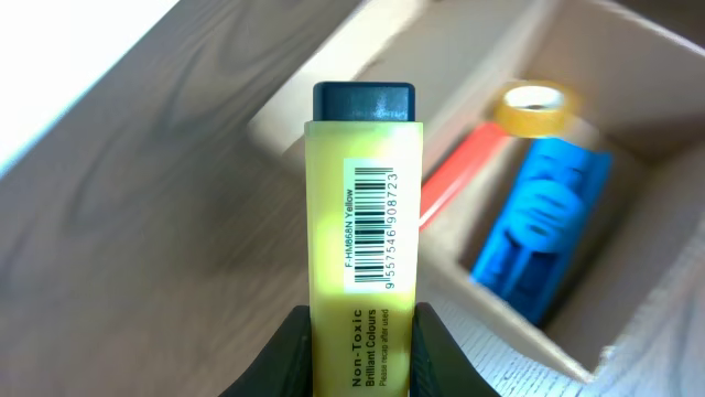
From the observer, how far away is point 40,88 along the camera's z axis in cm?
35.4

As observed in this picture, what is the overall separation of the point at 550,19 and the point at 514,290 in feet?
0.63

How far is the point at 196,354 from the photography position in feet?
0.93

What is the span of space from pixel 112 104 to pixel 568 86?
0.42 m

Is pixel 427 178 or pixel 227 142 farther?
pixel 227 142

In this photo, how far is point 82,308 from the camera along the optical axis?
0.30 m

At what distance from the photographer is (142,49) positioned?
374mm

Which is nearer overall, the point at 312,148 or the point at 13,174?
the point at 312,148

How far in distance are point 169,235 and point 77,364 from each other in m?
0.12

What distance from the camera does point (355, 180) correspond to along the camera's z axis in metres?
0.07

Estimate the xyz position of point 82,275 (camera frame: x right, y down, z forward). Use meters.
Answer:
(-0.241, 0.067, 0.312)

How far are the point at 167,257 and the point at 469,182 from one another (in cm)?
26.5

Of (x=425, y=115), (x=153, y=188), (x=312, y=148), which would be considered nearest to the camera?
(x=312, y=148)

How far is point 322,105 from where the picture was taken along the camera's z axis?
0.08 meters

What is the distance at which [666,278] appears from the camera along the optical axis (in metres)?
0.17

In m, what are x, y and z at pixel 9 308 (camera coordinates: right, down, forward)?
(-0.303, 0.095, 0.311)

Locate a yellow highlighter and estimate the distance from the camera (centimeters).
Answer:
[364, 210], 7.7 centimeters

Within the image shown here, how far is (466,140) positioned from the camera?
0.27 meters
